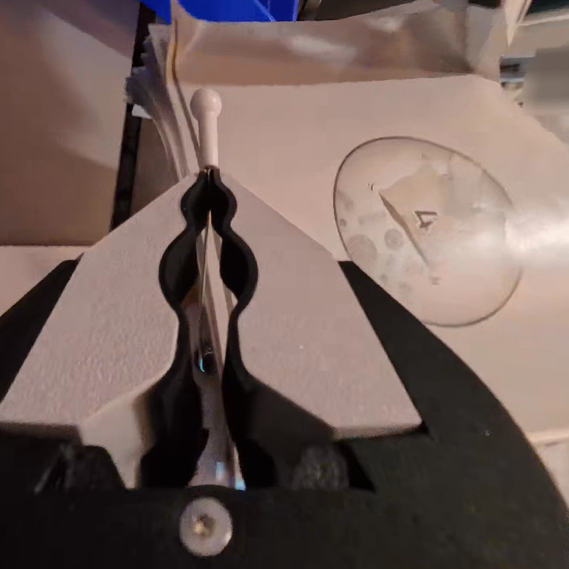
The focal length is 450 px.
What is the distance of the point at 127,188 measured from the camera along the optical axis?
351 millimetres

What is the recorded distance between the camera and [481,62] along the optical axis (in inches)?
9.31

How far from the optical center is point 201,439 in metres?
0.169

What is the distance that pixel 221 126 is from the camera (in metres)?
0.172

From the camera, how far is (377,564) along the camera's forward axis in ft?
0.177

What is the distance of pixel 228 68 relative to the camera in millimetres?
184

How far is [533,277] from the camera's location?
209 millimetres

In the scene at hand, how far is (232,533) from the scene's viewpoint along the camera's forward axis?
0.179 feet
